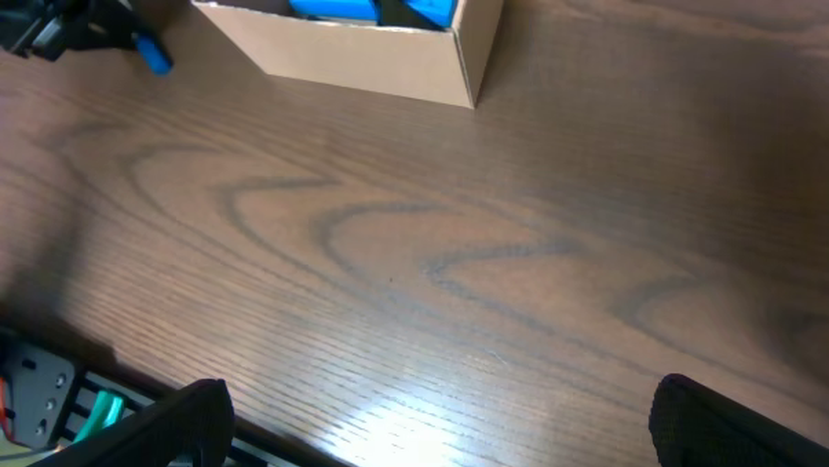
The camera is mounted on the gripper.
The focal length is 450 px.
Question: Robot, how far are your fingertips from the box at x=420, y=64? No need to be exact.
Answer: 26 cm.

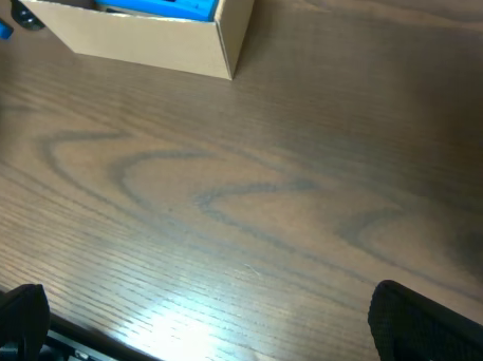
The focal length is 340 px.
Question: Robot, how far are your fingertips from the box at x=194, y=46? No need to be exact.
Answer: 26 cm.

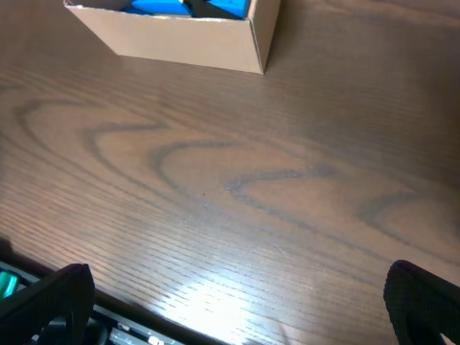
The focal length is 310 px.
Question: Robot, how far are your fingertips from the box at x=222, y=43? No need to be exact.
Answer: 26 cm.

